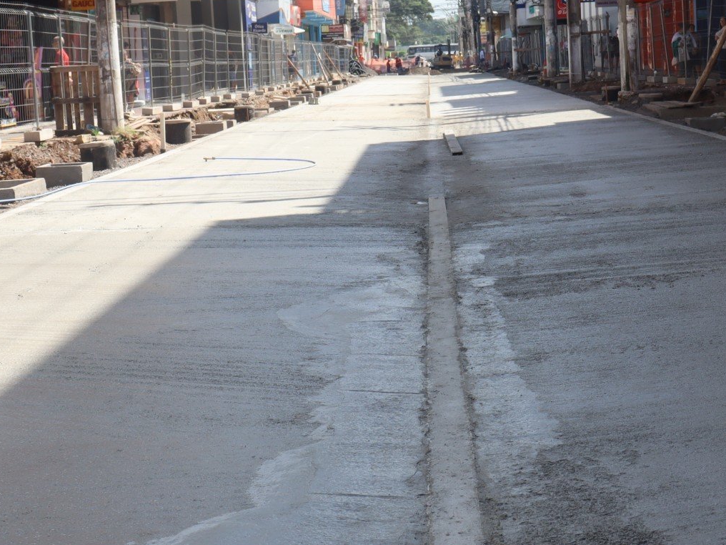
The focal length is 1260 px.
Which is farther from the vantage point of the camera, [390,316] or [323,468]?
[390,316]

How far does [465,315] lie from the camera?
262 inches

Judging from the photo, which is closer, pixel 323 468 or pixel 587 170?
pixel 323 468

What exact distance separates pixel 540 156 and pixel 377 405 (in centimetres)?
1019

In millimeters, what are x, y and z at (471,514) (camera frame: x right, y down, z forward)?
(336, 743, 3919)

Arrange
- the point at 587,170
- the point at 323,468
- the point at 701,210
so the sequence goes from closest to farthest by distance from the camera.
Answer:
the point at 323,468
the point at 701,210
the point at 587,170

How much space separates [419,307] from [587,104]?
71.7 ft

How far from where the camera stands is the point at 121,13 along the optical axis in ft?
115

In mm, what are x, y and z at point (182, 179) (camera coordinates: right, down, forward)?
(-2017, -1039, 14190)

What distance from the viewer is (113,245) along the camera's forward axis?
943 cm

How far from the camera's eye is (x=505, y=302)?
6923 millimetres

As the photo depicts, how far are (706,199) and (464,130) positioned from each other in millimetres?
10708

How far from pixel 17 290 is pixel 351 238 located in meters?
2.58

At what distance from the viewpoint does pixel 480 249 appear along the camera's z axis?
867 cm

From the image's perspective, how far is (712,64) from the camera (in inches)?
847

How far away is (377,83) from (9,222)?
178 ft

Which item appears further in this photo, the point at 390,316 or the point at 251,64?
the point at 251,64

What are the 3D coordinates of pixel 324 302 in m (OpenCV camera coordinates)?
(-0.22, 0.17, 7.11)

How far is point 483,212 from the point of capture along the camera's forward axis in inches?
411

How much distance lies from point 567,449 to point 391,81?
64.4 meters

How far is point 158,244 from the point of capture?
9384 mm

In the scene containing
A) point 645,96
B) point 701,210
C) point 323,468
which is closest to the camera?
point 323,468

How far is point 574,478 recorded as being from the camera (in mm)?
4206
